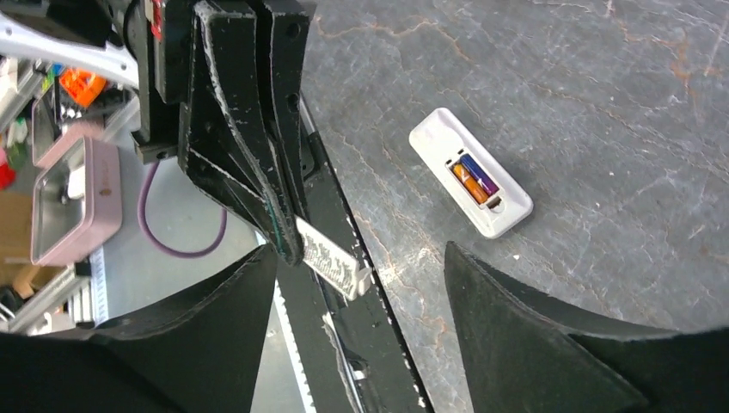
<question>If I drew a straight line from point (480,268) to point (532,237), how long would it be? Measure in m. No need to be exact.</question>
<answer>0.22 m</answer>
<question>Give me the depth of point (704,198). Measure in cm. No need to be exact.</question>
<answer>26 cm</answer>
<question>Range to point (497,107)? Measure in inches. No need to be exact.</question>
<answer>14 in</answer>
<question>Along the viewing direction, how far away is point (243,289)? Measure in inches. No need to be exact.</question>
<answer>4 in</answer>
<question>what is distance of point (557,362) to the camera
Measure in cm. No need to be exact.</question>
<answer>6 cm</answer>
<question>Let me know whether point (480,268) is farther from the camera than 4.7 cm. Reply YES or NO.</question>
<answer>YES</answer>
